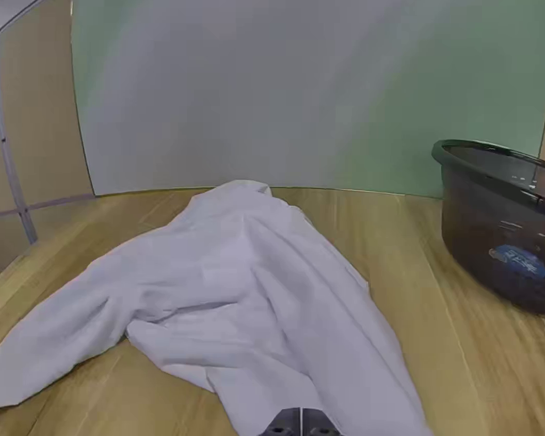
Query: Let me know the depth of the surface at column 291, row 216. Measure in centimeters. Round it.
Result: 43
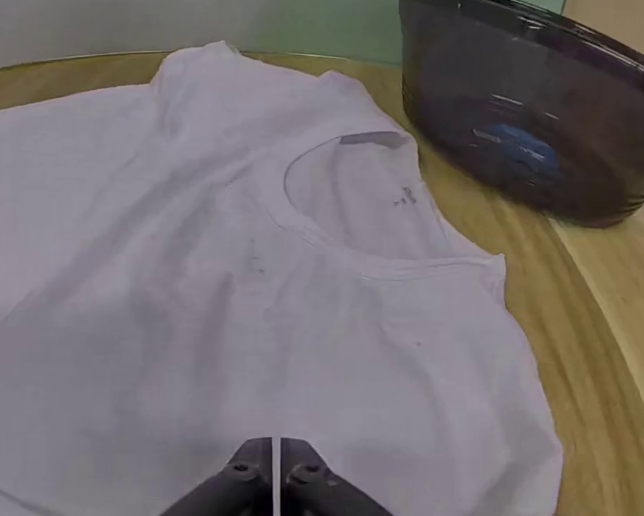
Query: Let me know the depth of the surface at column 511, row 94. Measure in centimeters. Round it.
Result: 27
